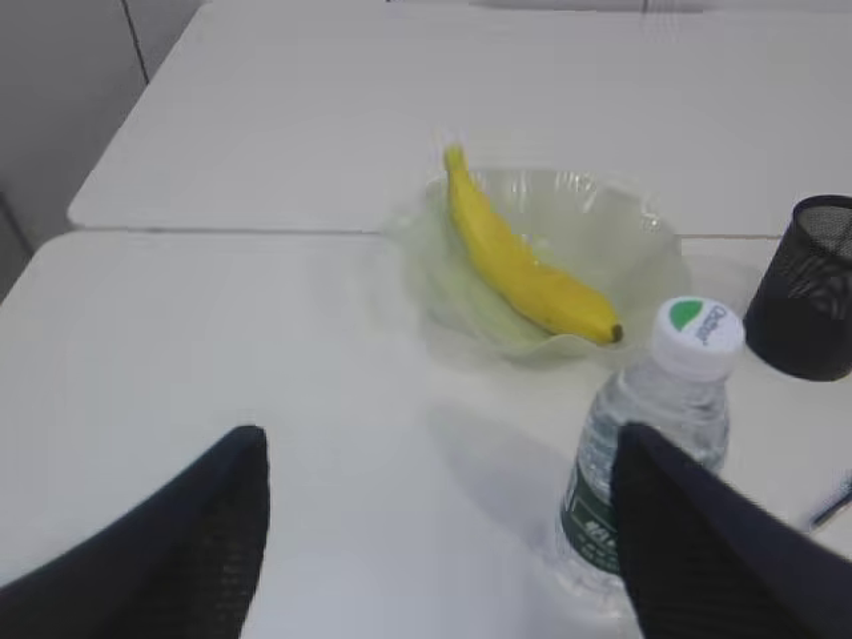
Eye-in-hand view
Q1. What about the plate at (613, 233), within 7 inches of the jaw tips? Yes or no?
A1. No.

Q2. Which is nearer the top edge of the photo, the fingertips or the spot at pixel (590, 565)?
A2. The fingertips.

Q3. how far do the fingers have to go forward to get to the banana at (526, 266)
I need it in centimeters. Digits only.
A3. 35.9

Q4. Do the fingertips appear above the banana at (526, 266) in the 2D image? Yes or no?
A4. No.

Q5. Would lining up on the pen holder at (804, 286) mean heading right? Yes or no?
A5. Yes.

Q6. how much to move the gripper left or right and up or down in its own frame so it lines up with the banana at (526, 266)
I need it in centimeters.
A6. right: 6.9, then down: 8.0

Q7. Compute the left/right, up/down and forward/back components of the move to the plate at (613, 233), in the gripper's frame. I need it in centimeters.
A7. right: 14.6, then down: 7.0, then forward: 41.5

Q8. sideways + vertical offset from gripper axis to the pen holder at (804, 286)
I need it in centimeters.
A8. right: 24.3, then down: 7.6

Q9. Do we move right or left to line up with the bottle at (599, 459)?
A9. right

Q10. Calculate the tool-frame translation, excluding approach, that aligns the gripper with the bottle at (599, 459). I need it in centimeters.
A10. right: 7.3, then down: 9.9

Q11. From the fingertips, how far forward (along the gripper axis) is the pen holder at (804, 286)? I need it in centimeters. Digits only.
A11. 30.6

